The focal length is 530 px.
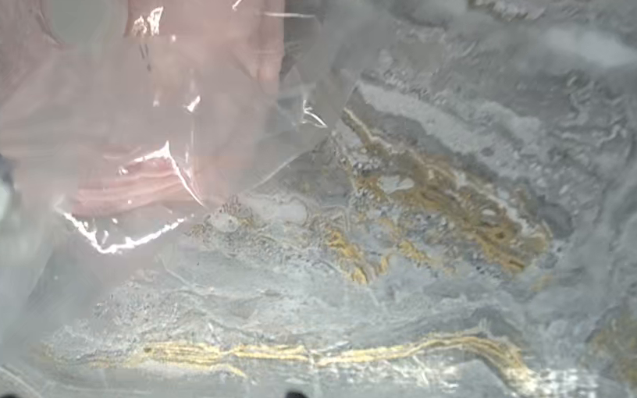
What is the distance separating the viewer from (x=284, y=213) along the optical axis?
295mm

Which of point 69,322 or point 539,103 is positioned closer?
point 539,103

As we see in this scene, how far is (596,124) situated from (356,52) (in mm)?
104

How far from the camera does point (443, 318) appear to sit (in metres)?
0.29

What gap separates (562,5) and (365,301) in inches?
6.14

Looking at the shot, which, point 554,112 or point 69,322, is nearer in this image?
point 554,112

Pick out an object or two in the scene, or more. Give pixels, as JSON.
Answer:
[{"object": "pink folded towel", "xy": [158, 59]}]

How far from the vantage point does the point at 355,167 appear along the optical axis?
28.7 centimetres

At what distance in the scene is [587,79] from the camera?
269 millimetres

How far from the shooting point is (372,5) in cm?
27.4

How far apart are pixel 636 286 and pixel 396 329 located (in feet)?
0.32

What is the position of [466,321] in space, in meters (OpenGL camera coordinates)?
(0.064, -0.052, -0.291)

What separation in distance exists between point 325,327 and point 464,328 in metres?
0.07

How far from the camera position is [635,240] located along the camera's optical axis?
27.7 centimetres

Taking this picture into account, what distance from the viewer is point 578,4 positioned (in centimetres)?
26.5

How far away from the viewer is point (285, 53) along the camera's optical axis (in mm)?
282

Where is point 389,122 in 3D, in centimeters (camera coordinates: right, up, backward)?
(3.2, 3.7, -28.2)
